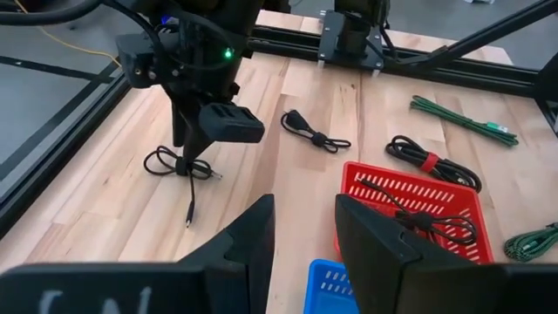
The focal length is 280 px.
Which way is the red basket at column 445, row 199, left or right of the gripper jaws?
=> right
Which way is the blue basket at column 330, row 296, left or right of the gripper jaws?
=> right
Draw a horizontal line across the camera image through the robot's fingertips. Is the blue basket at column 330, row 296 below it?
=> yes
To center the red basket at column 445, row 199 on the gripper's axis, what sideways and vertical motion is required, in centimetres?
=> 18.1 to the right, 10.0 down
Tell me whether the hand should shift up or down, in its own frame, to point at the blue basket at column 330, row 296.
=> down
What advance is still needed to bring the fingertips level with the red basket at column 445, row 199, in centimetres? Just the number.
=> 19.7
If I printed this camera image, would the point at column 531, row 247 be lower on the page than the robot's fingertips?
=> yes
